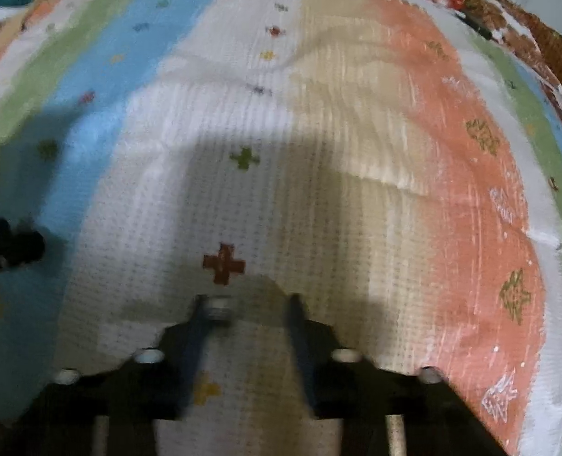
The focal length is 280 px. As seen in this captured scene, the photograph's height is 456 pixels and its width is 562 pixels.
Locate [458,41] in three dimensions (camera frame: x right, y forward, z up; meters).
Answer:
(0.267, 0.283, 0.270)

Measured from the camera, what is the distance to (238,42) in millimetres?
204

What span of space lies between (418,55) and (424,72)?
35mm

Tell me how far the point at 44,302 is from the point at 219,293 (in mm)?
102

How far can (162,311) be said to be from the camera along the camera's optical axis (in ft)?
0.384

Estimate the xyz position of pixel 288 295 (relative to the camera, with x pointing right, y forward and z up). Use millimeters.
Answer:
(4, 126, -31)

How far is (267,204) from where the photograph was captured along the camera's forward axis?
0.467 ft

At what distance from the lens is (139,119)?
157 mm

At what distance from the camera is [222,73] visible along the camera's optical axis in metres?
0.180

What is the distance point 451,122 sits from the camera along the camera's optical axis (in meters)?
0.190

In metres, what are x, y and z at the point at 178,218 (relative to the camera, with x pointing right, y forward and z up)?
(-0.051, 0.135, 0.005)

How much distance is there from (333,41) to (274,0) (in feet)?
0.382

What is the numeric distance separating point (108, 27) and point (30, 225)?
0.826 feet

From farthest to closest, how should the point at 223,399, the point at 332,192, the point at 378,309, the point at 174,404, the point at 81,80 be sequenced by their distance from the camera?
the point at 81,80 > the point at 332,192 > the point at 378,309 > the point at 223,399 > the point at 174,404

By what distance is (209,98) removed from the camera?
16.6cm

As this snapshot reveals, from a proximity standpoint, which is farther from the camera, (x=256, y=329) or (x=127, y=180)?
(x=127, y=180)

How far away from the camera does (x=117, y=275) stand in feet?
0.396

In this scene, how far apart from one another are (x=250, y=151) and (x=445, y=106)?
17.7 cm

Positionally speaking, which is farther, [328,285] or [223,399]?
[328,285]

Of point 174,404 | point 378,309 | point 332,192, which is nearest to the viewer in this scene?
point 174,404

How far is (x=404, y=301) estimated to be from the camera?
131mm

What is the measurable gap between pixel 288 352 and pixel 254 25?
270 mm

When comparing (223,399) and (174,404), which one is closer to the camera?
(174,404)
